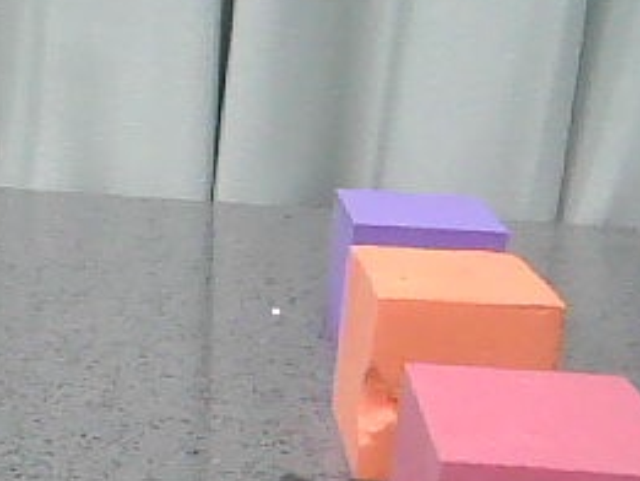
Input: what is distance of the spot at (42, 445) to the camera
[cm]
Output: 38.2 cm
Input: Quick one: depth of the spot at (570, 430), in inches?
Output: 11.0 in
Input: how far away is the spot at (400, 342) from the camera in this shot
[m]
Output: 0.366 m
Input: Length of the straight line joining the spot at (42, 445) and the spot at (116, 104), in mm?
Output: 360 mm
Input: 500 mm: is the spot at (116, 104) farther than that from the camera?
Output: yes
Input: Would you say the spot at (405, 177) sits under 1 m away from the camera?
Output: yes
